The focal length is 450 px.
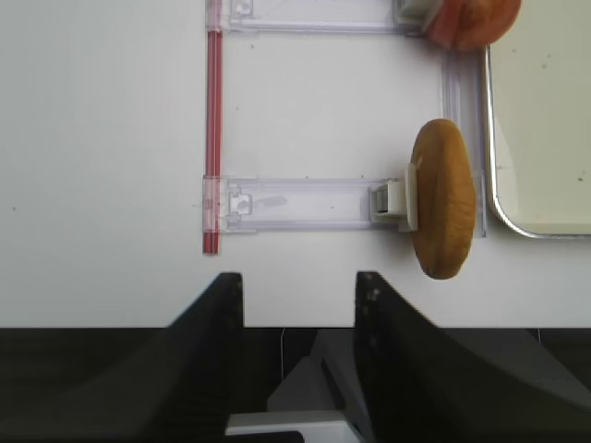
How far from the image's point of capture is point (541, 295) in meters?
0.31

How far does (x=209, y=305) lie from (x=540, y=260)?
29.0 cm

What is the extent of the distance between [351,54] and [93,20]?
18.1 centimetres

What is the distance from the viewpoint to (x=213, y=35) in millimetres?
319

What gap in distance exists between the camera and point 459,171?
0.22m

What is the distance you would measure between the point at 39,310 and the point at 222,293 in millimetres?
250

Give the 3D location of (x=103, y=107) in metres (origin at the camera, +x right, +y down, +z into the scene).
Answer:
(-0.131, -0.063, 0.310)

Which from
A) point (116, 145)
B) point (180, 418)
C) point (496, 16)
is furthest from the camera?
point (116, 145)

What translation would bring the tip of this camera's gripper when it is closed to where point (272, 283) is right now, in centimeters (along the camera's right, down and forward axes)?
(-1.7, 2.8, 18.4)

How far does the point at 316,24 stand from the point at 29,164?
21.8 centimetres

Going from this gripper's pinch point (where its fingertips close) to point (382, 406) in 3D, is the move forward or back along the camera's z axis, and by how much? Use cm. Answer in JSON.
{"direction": "back", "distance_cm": 2.9}

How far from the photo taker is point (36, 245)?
29.9 cm

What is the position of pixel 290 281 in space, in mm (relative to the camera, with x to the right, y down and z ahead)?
(-4, 55, 306)

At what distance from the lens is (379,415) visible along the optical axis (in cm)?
9.5

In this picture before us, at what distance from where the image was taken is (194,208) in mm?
307

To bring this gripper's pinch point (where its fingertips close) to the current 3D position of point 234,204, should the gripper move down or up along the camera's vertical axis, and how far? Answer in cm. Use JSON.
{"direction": "up", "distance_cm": 2.5}

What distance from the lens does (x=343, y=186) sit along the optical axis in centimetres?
31.4

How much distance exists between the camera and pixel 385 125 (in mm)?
320

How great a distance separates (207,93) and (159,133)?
43 mm

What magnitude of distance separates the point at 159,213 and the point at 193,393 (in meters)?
0.25

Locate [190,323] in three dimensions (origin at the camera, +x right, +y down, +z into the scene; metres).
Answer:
(-0.021, 0.024, 0.089)

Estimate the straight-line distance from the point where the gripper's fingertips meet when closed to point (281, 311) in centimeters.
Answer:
18.9

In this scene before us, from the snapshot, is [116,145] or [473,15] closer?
[473,15]

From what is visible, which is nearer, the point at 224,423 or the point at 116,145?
the point at 224,423

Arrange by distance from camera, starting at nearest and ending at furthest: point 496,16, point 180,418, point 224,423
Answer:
point 180,418 → point 224,423 → point 496,16

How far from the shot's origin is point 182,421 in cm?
6.2

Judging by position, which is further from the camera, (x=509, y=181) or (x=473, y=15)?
(x=509, y=181)
